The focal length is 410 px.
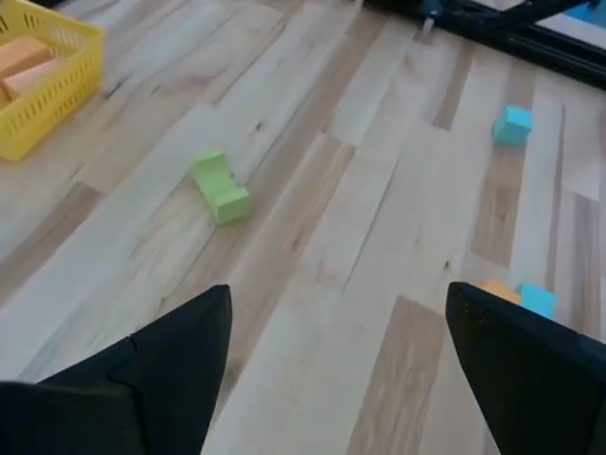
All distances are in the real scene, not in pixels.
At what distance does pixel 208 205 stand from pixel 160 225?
0.145 ft

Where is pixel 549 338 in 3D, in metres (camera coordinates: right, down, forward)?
(0.044, 0.020, 0.072)

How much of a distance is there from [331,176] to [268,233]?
0.094 meters

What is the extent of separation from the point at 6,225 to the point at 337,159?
0.980ft

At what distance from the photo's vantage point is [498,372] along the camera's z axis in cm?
8.3

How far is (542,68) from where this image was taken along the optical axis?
58.1 cm

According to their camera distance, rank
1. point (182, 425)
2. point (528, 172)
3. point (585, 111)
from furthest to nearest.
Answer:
point (585, 111), point (528, 172), point (182, 425)

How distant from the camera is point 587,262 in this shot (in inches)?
15.60

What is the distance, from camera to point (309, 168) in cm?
40.9

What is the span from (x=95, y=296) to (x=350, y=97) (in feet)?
1.123

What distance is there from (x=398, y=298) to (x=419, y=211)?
0.100 meters

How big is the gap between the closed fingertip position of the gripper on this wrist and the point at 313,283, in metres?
0.232

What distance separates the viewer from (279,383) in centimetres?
29.1

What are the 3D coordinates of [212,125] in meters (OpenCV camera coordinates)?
(-0.093, -0.105, 0.423)

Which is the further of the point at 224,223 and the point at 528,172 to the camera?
the point at 528,172

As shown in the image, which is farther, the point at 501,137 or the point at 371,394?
the point at 501,137

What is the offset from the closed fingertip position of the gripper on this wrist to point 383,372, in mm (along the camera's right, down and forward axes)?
(51, 89, 198)

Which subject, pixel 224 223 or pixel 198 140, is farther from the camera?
pixel 198 140

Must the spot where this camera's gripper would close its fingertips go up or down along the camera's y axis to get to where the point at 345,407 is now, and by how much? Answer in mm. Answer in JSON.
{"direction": "down", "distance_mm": 108}

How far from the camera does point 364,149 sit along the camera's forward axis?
436 millimetres

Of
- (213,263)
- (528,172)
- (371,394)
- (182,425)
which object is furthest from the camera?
(528,172)

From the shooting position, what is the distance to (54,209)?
1.119 ft

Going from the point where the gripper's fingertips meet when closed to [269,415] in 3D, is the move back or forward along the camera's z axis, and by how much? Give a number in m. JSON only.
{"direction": "forward", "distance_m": 0.169}

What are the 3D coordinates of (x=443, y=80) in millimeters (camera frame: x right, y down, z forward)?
(182, -190, 529)

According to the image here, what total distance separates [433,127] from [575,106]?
0.738 ft

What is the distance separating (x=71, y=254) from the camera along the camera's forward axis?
321 millimetres

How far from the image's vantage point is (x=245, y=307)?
0.319 meters
